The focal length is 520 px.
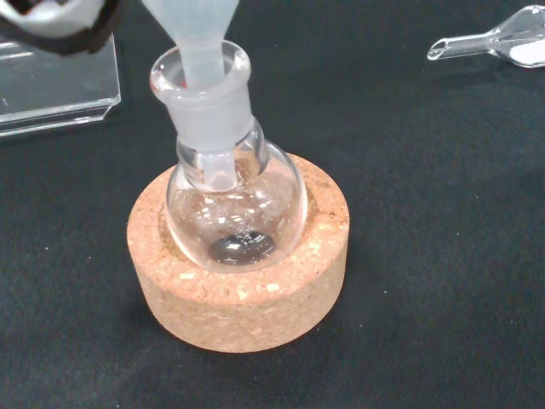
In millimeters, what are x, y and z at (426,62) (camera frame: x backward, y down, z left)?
(-324, -88, -93)

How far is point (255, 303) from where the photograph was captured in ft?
0.517

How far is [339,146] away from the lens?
10.36 inches

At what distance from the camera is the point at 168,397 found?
0.549 feet

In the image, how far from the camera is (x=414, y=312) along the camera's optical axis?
189mm

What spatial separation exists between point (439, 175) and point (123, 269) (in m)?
0.148

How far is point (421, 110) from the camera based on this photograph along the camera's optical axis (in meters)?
0.285

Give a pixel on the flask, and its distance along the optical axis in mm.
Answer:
(232,196), 165 mm

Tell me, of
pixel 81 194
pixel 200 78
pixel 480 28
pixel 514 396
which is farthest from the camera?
pixel 480 28

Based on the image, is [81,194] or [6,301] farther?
[81,194]

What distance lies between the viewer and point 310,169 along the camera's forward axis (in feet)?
0.660

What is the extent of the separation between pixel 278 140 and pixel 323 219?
97 mm

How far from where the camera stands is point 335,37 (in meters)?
0.353

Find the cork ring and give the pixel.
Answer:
(240, 282)

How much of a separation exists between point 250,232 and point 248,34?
0.232 meters

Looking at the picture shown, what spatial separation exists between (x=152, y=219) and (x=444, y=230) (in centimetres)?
12.0

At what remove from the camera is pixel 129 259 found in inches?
8.29

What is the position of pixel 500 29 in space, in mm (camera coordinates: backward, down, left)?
(-306, -103, -131)

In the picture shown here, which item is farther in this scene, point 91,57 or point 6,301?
point 91,57
